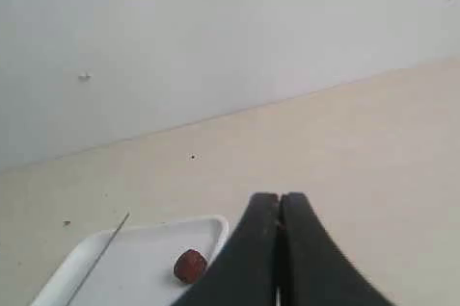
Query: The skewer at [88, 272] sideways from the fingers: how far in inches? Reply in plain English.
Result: Just about 7.4 in left.
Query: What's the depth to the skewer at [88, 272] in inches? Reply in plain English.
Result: Looks like 19.2 in.
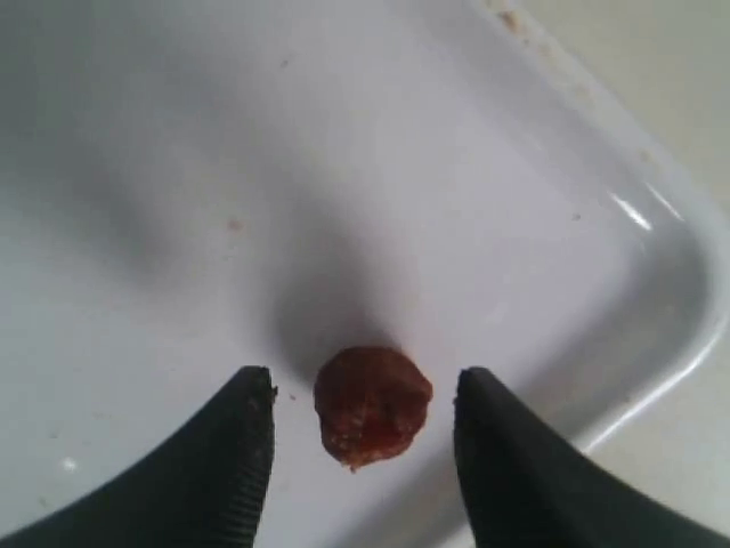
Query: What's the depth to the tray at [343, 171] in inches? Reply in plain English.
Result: Looks like 5.2 in.
